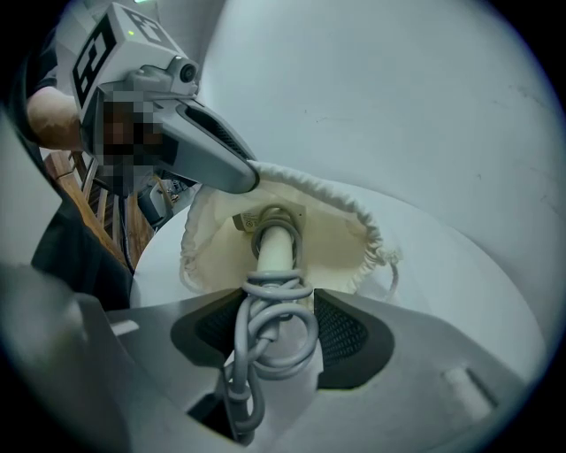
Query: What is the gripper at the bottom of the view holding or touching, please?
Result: A pale handle wrapped in grey cord
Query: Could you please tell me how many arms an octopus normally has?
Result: An octopus normally has eight arms.
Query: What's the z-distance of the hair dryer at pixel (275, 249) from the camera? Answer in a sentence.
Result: The hair dryer at pixel (275, 249) is at a depth of 10.5 cm.
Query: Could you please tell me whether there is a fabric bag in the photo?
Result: Yes, there is a fabric bag in the photo.
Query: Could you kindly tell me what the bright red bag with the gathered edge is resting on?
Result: The bag with the gathered edge is actually cream rather than bright red, and it is resting on a white surface.
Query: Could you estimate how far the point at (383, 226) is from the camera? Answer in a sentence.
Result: In camera coordinates, the point at (383, 226) has a depth of 20.8 cm.
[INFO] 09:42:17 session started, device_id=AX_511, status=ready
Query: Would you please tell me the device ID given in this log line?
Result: AX_511
